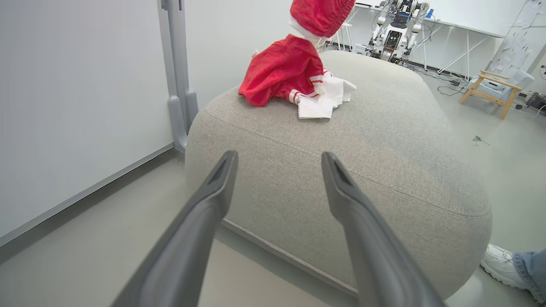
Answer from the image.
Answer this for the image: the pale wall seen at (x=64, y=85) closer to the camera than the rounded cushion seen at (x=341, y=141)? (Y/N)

N.

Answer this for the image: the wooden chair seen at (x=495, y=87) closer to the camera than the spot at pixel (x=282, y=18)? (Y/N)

N.

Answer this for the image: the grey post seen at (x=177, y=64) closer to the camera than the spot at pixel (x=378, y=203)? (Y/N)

N.

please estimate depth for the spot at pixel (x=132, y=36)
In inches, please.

18.3 inches.

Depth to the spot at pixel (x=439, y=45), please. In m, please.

2.892 meters.

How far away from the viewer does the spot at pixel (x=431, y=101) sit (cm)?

56.3 centimeters.

